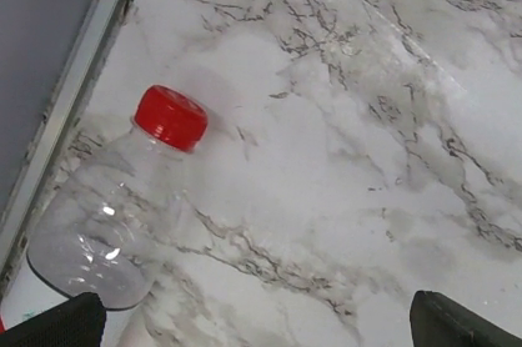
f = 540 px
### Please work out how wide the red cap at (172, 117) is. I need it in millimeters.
31 mm.

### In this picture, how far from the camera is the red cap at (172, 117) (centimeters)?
24.2 cm.

